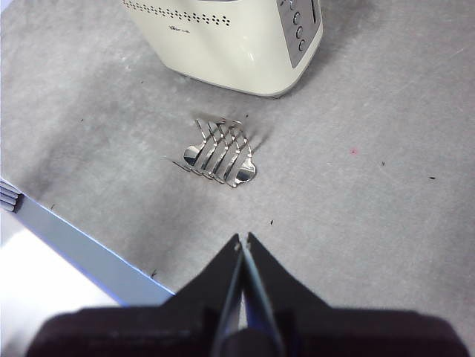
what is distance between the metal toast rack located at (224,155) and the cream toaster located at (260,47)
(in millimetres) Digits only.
149
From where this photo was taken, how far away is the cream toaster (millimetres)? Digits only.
383
